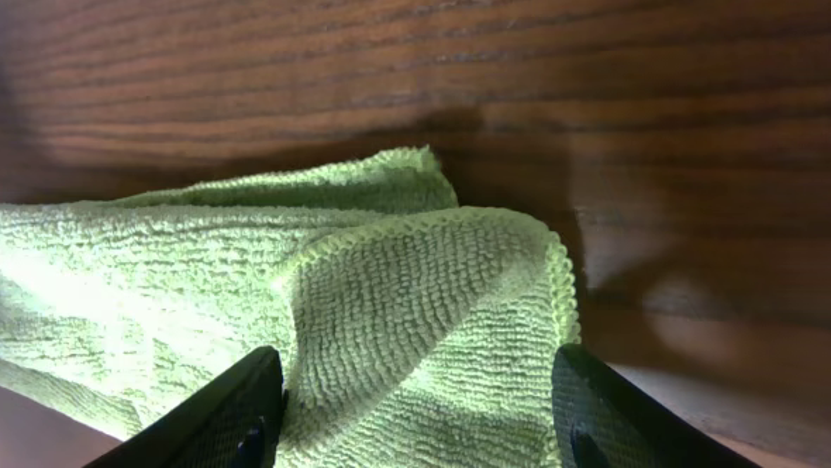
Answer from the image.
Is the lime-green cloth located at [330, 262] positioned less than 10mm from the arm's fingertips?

Nope

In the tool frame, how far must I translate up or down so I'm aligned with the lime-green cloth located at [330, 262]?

23mm up

